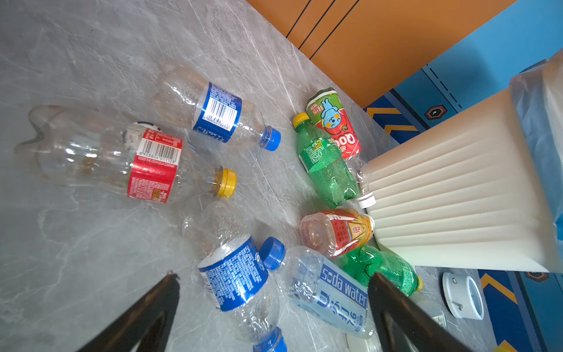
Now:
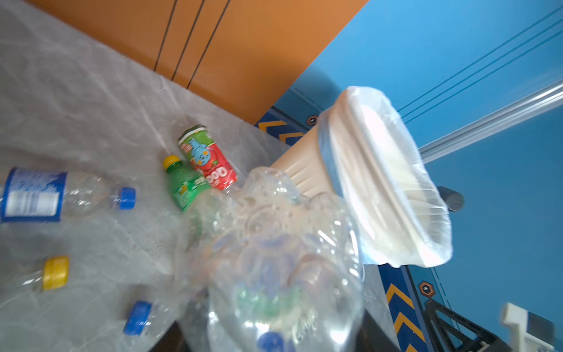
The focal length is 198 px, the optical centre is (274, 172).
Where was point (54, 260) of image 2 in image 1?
[228, 171]
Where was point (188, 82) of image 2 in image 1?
[312, 53]
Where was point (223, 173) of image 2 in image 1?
[352, 141]
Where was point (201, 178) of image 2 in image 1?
[332, 139]
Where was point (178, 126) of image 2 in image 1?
[303, 91]
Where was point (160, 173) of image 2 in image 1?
[289, 129]
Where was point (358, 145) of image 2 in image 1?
out of view
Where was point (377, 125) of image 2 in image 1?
out of view
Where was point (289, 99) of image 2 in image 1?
[416, 81]
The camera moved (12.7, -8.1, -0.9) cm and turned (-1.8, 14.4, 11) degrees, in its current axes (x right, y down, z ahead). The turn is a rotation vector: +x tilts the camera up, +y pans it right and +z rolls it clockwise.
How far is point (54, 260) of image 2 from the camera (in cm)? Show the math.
Match in image 1: (228, 171)
Lens distortion: small, but non-square pixels can throw off triangulation
Estimated depth ≈ 20.8 cm
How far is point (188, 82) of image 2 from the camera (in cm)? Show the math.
Match in image 1: (312, 53)
Lens distortion: small, but non-square pixels can throw off triangulation
Estimated depth ≈ 47.7 cm
